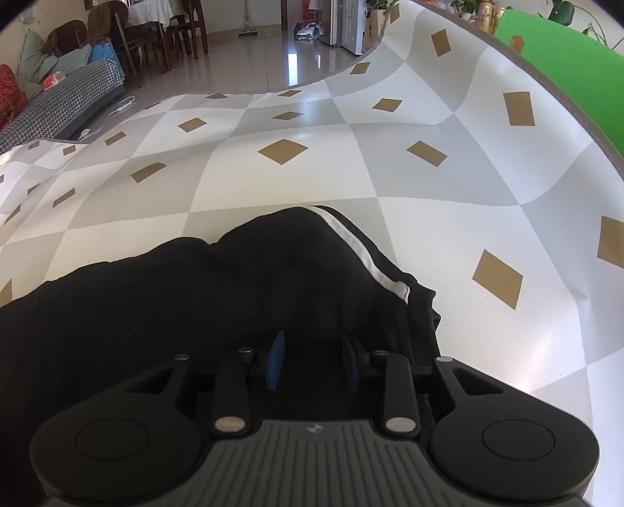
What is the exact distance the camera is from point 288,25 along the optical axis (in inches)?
127.69

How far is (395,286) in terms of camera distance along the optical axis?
0.163 meters

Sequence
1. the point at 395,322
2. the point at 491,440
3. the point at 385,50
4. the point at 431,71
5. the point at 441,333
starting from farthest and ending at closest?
the point at 385,50 > the point at 431,71 > the point at 441,333 > the point at 395,322 > the point at 491,440

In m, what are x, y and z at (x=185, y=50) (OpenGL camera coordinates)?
(-1.398, 2.394, -2.244)

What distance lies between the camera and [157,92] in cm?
147.0

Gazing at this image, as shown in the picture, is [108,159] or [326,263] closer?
[326,263]

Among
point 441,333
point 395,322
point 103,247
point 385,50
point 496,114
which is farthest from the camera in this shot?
point 385,50

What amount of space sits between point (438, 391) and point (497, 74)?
1.290 feet

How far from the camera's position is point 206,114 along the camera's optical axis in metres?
0.476

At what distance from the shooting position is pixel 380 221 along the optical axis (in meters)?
0.238

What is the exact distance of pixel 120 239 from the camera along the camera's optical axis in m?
0.237

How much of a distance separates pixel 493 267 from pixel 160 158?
0.439m

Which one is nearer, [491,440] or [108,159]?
[491,440]

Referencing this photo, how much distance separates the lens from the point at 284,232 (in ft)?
0.578

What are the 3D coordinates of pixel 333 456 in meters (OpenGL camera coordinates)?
(0.004, -0.036, -0.047)

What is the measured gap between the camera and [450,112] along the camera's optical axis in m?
0.362

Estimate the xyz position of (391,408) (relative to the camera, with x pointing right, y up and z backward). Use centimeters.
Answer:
(1.9, -3.3, -6.3)

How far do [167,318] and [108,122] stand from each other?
5.747ft

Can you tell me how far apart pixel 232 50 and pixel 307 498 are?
3302 mm

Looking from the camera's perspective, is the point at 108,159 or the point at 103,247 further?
the point at 108,159

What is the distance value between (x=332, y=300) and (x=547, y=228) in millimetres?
257

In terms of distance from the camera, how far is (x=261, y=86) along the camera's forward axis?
4.609 feet

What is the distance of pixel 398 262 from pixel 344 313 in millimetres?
78
